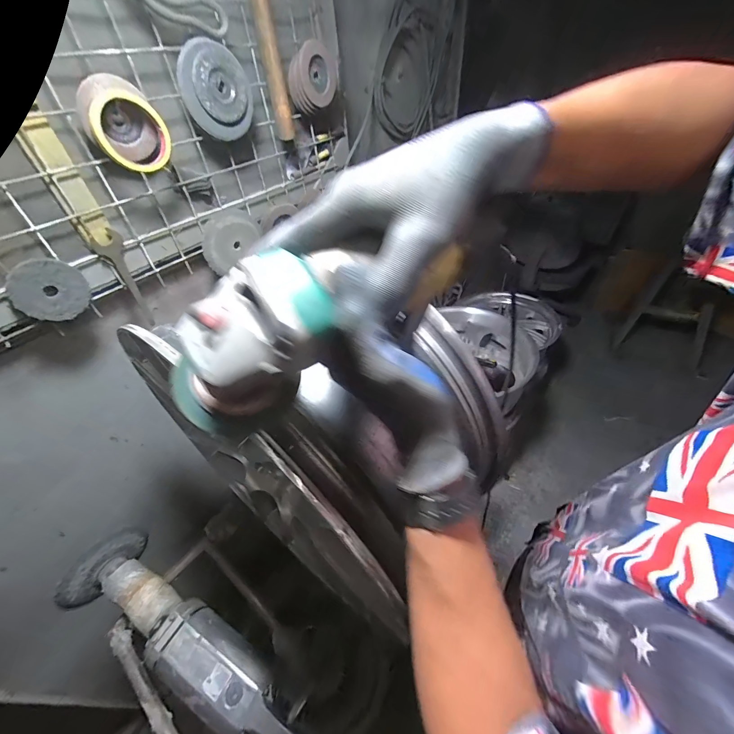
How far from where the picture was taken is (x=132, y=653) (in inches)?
20.20

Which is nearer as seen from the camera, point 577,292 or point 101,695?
point 101,695

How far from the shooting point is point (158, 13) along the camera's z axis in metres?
0.429

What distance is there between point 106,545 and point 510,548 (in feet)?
3.684

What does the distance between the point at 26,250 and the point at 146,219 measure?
6.16 inches

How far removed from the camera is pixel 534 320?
1405 millimetres

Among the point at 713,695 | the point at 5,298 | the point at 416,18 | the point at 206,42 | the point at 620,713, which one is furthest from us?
the point at 416,18

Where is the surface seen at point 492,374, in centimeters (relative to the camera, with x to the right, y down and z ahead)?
(38.5, 2.4, 101.3)

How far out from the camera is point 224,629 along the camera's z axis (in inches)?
19.01

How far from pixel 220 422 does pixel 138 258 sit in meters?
0.435

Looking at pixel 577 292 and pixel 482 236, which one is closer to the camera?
pixel 482 236

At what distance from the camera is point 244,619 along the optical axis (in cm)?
66.2

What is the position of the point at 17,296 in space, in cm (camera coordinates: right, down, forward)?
(-44.8, -9.0, 42.2)

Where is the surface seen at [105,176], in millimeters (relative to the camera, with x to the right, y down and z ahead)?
(-364, -265, 459)

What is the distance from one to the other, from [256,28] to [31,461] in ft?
2.590

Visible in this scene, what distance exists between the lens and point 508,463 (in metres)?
1.346

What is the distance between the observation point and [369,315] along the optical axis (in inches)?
7.47

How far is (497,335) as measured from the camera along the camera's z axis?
3.818ft

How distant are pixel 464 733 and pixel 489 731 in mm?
15

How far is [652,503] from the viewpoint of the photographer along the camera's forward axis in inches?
9.44

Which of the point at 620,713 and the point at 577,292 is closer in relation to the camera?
the point at 620,713

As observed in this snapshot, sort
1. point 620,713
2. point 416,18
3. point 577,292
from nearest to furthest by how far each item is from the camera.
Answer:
point 620,713
point 416,18
point 577,292

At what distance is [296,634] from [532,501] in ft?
3.314
